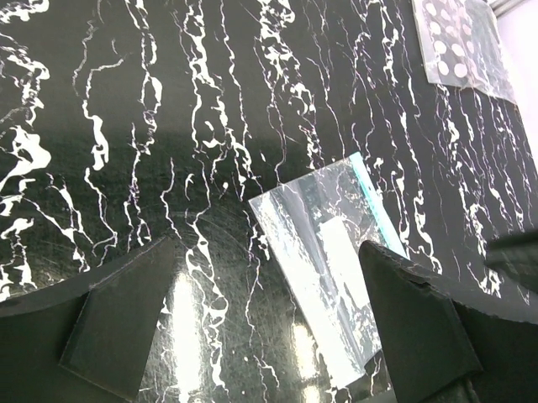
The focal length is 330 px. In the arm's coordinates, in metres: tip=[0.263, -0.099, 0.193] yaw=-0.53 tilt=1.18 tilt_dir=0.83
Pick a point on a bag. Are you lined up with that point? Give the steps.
Bag: at (324, 253)
Going straight down, the gripper lands at: (177, 270)
Gap right in the image ≈ 0.169 m
Gap up in the image ≈ 0.027 m
Image right, in the arm's axes = (cos(yaw), sin(yaw)) = (cos(-0.53), sin(-0.53)) = (0.863, -0.506)
Image up, in the arm's axes = (-sin(yaw), cos(yaw)) = (0.506, 0.863)
Move = gap right × image right + gap up × image up = 0.169 × (0.863, -0.506) + 0.027 × (0.506, 0.863) = (0.160, -0.062) m
Goal = tip + move = (0.263, -0.099) + (0.160, -0.062) = (0.423, -0.161) m
Length of the move = √(0.160² + (-0.062)²) = 0.172 m
Lined up (within 0.02 m)? 0.172 ≥ 0.02, so no
